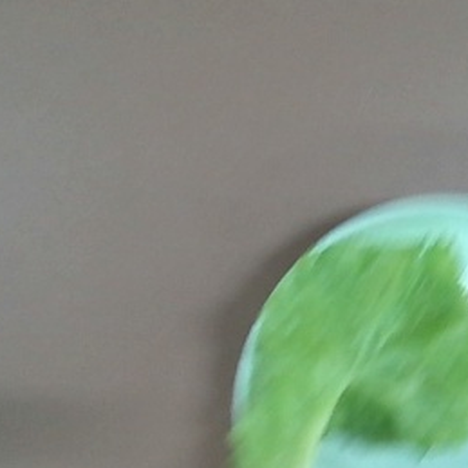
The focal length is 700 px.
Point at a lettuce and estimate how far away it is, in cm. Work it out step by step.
Location: (371, 342)
Endpoints: (281, 278), (388, 444)
Apparent span = sqrt((388 - 281)^2 + (444 - 278)^2) = 197 px
Real span: about 10.1 cm
Distance from the camera = focal length * real span / apparent span = 700 * 10.1 / 197 = 35.9 cm
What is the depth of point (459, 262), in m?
0.354
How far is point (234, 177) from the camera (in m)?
0.347
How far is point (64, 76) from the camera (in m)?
0.329
